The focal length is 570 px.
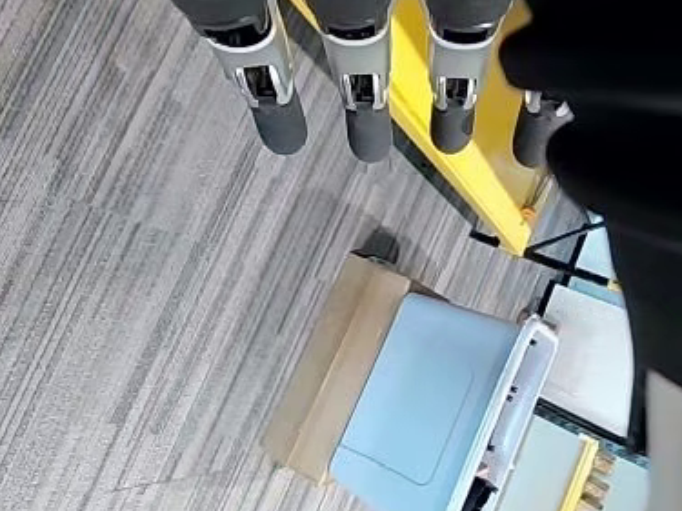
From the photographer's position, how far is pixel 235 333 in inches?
37.14

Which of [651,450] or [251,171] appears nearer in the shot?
[651,450]

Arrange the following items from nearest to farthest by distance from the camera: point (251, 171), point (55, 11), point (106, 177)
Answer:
point (55, 11), point (106, 177), point (251, 171)

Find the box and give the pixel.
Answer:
[417, 413]

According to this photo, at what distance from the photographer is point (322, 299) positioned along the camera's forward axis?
1098mm

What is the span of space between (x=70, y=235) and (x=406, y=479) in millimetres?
628

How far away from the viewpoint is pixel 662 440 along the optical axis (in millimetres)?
69

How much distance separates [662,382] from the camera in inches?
2.62

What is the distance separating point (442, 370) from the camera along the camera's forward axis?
0.97 metres

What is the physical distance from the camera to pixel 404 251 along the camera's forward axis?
1295 millimetres

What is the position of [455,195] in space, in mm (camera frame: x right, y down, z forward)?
(290, -152, 1413)

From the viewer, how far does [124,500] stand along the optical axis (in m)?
0.88

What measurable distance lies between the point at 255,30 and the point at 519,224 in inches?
51.49

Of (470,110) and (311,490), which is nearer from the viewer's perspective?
(470,110)

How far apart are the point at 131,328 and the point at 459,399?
52.0cm

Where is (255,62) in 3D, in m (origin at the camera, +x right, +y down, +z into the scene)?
(-0.020, -0.046, 0.140)

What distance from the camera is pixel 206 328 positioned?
0.89m

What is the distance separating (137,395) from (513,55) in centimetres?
85.0
